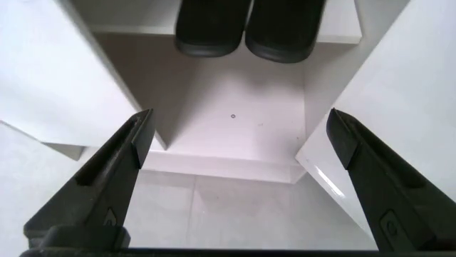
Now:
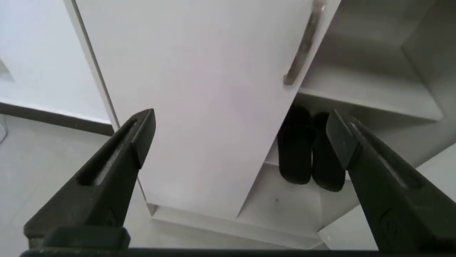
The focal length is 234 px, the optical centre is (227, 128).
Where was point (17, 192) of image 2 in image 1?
out of view
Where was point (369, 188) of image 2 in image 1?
on the gripper
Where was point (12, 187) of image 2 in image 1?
out of view
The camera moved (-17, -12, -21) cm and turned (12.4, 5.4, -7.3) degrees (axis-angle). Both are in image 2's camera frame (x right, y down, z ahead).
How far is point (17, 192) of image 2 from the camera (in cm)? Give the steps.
In image 1: out of view, so can't triangulate
Estimated depth ≈ 71.8 cm
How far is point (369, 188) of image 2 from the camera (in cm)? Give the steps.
In image 1: it moves with the camera, so can't triangulate
Estimated depth ≈ 9.3 cm
